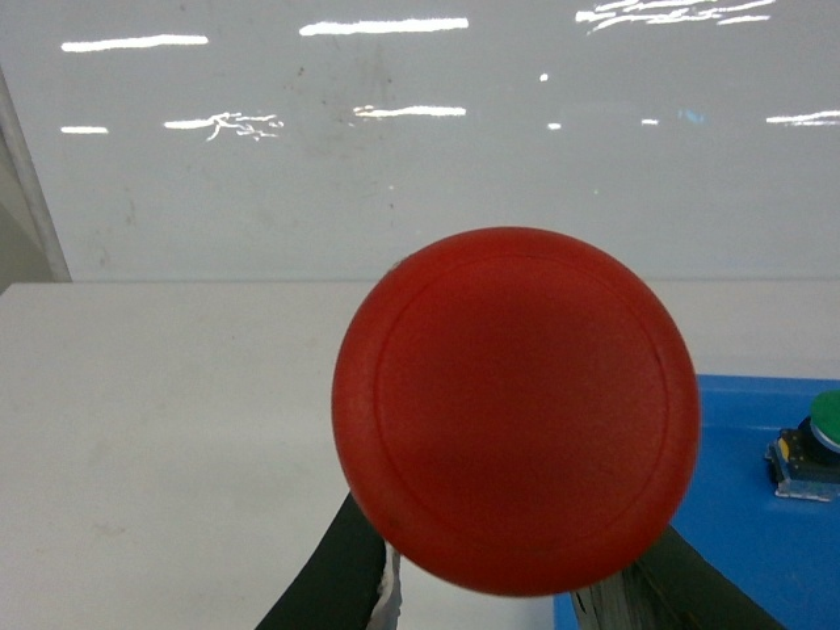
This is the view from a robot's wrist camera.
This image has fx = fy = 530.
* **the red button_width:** 4.4 cm.
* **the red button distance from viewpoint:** 6.1 cm.
